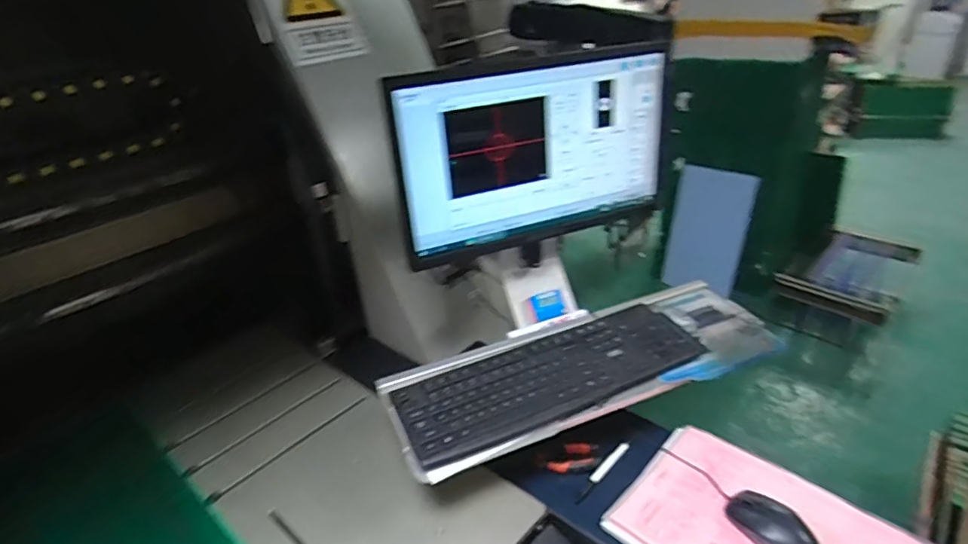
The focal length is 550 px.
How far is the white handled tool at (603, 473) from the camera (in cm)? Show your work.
Edges: (628, 442), (575, 502)
Actual size parallel to the image plane ≈ 11.3 cm
Size in the image = √((628 − 575)² + (502 − 442)²) = 80 px
Depth = focal length × actual size / size in the image = 550 × 11.3 / 80 = 77.7 cm
